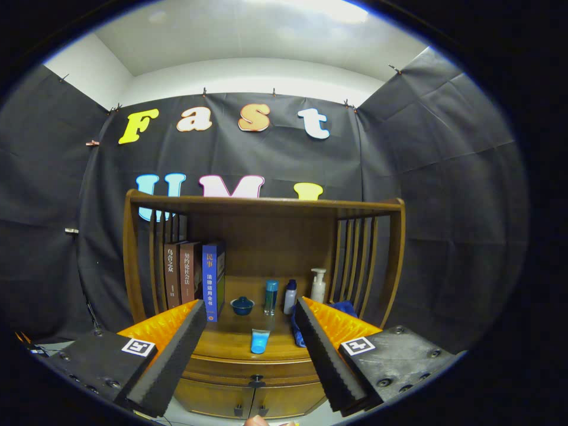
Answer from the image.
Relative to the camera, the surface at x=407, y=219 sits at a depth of 0.830 m.
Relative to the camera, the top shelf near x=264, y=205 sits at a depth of 0.333 m.
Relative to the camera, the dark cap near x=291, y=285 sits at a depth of 0.554 m.
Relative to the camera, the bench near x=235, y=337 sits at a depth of 0.378 m.
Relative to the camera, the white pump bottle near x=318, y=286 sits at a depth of 0.556 m.
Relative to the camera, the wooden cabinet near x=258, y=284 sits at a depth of 0.624 m.
